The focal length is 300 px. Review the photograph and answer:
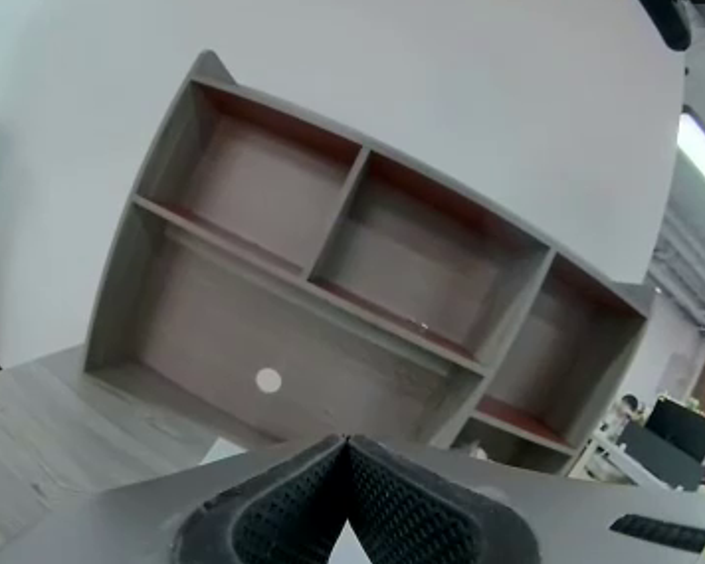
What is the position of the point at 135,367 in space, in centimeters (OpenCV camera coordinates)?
(-45.6, 17.9, 52.9)

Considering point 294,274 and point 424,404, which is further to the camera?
point 424,404

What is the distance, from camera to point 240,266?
535 mm

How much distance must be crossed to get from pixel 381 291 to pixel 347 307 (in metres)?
0.144

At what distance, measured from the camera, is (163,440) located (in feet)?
1.339

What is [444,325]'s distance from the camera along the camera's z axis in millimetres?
549

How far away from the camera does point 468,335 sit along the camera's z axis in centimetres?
54.0

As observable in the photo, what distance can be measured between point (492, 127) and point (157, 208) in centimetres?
60.9

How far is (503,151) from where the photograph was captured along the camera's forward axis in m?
0.520

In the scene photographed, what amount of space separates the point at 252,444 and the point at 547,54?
1023 mm

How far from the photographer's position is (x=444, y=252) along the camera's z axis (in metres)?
0.537

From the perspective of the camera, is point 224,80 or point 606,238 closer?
point 224,80

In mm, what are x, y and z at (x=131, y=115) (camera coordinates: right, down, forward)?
(-481, -372, 516)

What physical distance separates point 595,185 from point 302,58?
651mm

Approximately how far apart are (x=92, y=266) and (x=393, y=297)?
0.665m

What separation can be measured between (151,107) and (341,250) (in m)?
0.520

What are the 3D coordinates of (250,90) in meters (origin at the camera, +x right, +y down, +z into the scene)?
(-0.195, -0.377, 0.508)

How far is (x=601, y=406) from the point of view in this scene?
42.7cm

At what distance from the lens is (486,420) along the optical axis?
0.425 metres

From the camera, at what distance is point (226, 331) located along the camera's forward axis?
0.550 meters

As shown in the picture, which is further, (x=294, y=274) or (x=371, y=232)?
(x=371, y=232)
